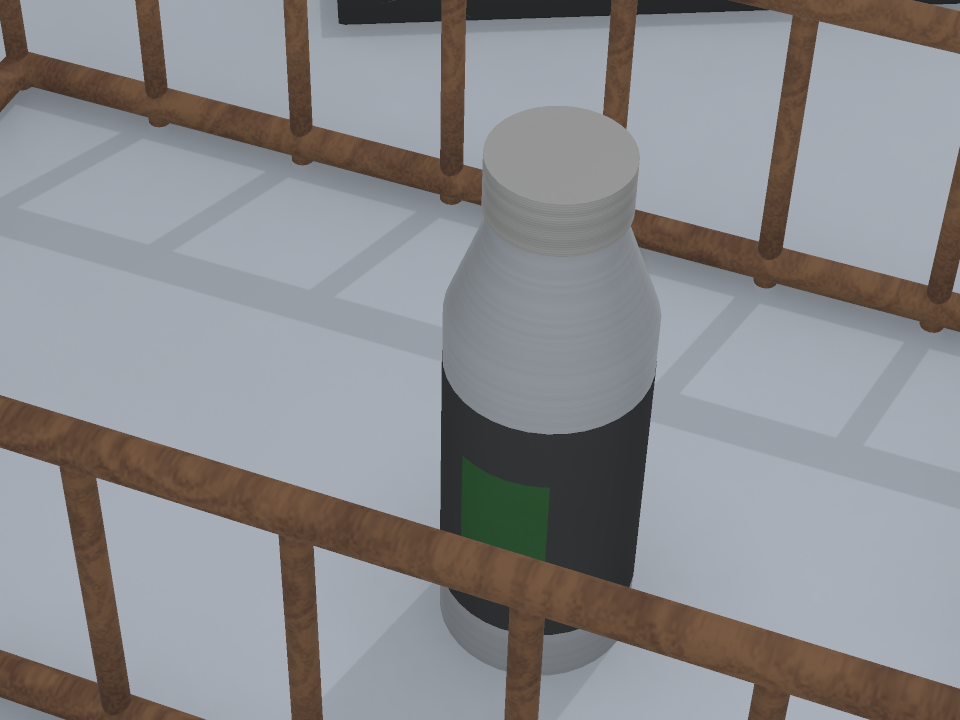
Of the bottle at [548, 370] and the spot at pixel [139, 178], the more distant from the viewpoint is the spot at pixel [139, 178].
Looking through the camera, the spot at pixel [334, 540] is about 38.4 cm away.
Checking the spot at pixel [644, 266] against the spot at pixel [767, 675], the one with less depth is the spot at pixel [767, 675].
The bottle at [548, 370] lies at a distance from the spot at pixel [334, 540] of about 5.8 cm.
